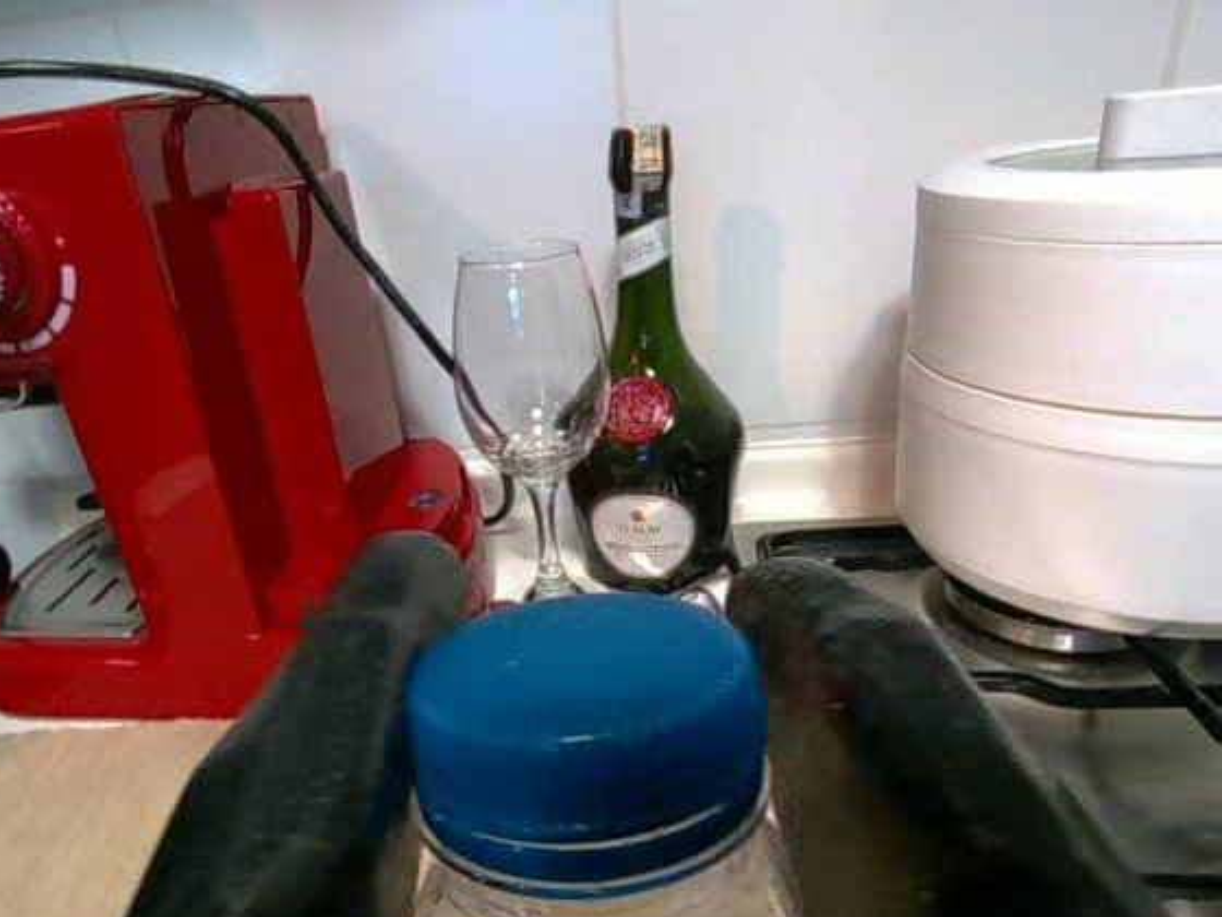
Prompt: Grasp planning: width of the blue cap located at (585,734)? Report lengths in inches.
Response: 1.1

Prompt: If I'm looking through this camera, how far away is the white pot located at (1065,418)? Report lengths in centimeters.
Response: 31.1

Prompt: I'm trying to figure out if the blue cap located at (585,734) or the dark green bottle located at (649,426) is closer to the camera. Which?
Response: blue cap

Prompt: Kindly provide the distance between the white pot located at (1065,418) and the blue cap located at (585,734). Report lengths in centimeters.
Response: 31.3

